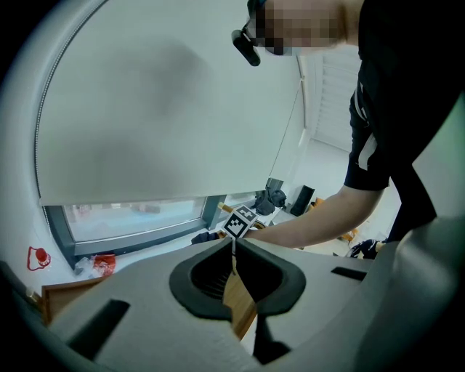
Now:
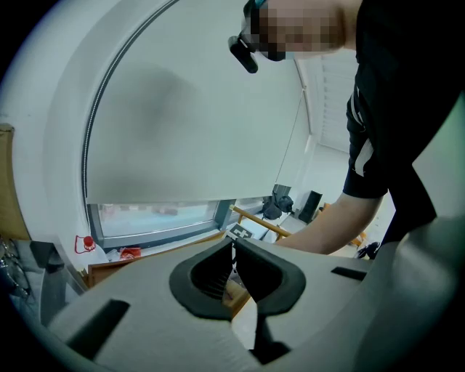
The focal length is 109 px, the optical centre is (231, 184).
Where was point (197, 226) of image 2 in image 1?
[184, 225]
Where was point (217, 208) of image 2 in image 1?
[205, 205]
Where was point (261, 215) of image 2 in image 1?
[254, 210]
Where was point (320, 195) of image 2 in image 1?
[312, 190]
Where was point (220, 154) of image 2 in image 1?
[207, 139]
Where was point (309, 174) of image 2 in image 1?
[301, 168]
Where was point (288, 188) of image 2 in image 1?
[281, 182]
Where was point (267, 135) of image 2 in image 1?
[263, 122]
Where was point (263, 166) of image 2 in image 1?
[257, 158]
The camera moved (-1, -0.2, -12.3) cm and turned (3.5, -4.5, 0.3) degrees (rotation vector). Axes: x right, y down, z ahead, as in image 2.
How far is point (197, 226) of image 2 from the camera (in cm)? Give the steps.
Match in image 1: (184, 225)
Lens distortion: small
Corrected for the turn = (184, 225) rotated by (-3.5, 4.5, -0.3) degrees = (193, 232)
Shift in y = 232 − 226 = 6 px, too small to triangulate
Estimated depth ≈ 83.7 cm
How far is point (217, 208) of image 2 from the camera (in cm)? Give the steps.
Match in image 1: (205, 205)
Lens distortion: small
Corrected for the turn = (205, 205) rotated by (-3.5, 4.5, -0.3) degrees = (214, 212)
Shift in y = 212 − 208 = 4 px, too small to triangulate
Estimated depth ≈ 100.9 cm
